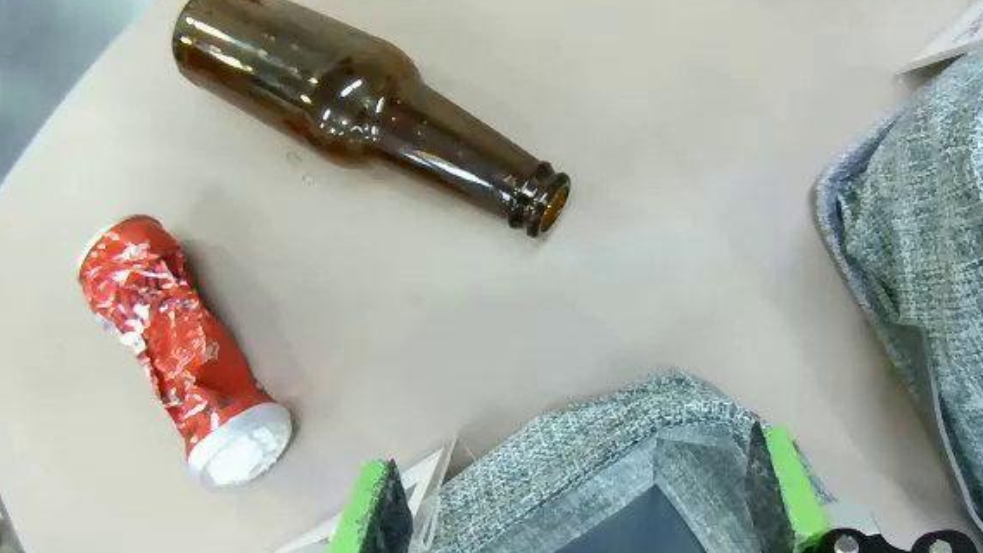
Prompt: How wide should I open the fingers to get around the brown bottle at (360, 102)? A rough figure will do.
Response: I'd put it at 47 millimetres.

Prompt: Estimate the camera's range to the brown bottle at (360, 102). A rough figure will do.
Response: Maybe 221 millimetres.

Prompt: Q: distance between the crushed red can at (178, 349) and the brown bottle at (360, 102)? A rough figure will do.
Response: I'd say 126 millimetres.

